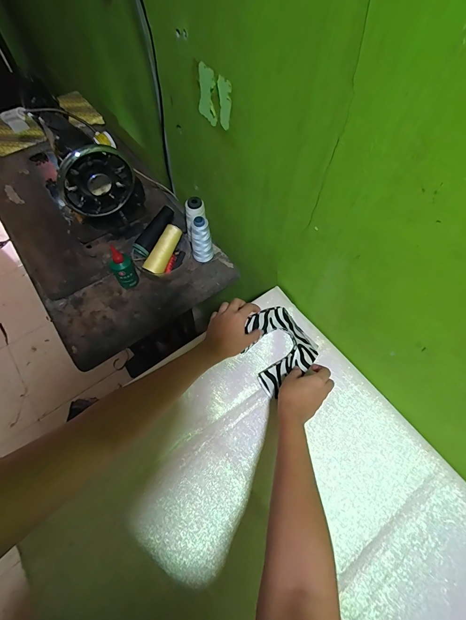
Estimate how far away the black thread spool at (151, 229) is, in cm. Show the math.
Edge pixels: (170, 207), (135, 257)
Actual size: about 12.7 cm
Apparent size = sqrt((170 - 135)^2 + (257 - 207)^2) = 61 px
Focal length: about 300 px
Depth = focal length * actual size / apparent size = 300 * 12.7 / 61 = 62.5 cm
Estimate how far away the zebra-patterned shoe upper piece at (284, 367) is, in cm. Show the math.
Edge pixels: (255, 313), (304, 373)
Actual size: about 14.8 cm
Apparent size = sqrt((304 - 255)^2 + (373 - 313)^2) = 77 px
Depth = focal length * actual size / apparent size = 300 * 14.8 / 77 = 57.7 cm
